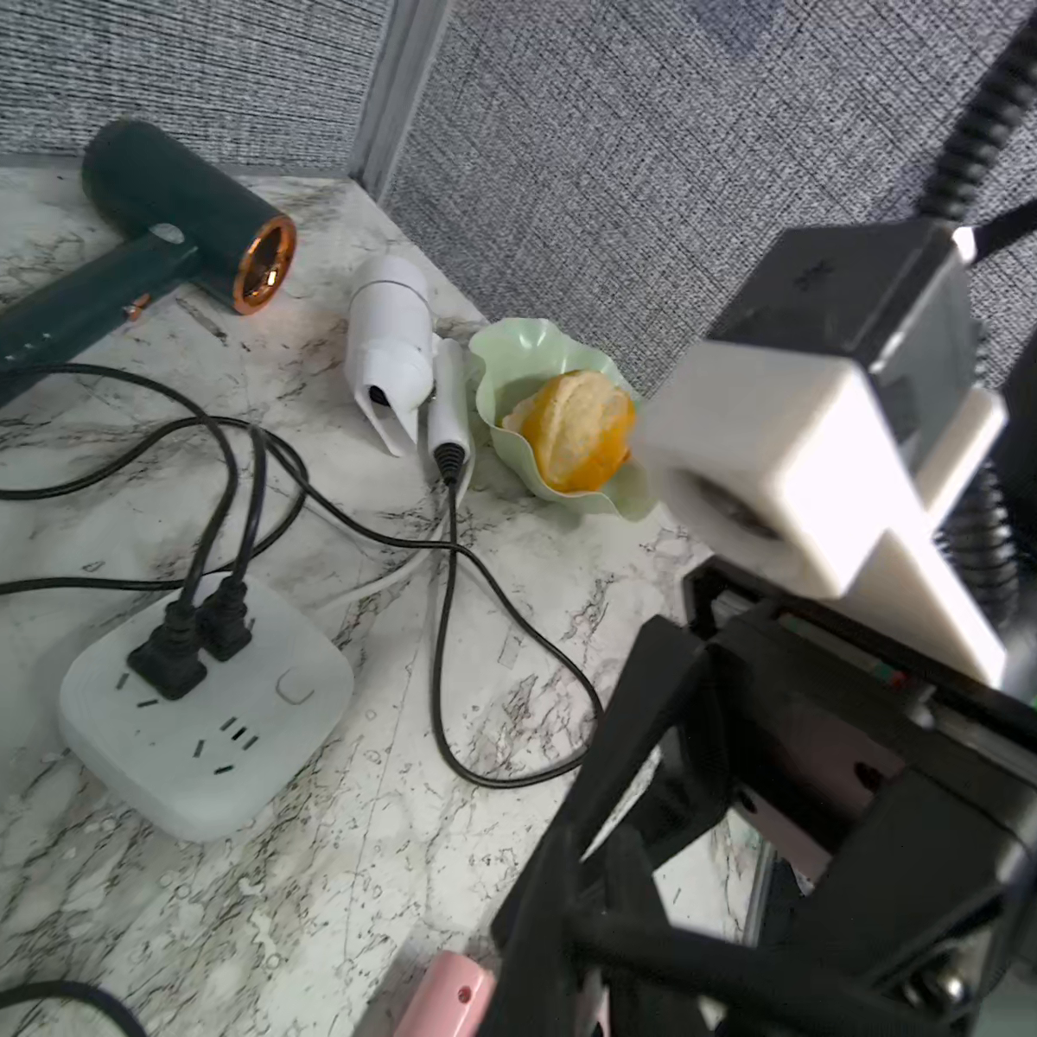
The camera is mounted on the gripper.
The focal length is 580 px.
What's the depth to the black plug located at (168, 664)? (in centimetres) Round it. 24 centimetres
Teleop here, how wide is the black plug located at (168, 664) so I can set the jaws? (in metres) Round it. 0.03 metres
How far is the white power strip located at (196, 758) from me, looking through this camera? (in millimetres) 243 millimetres
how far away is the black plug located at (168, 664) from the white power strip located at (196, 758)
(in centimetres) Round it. 4 centimetres
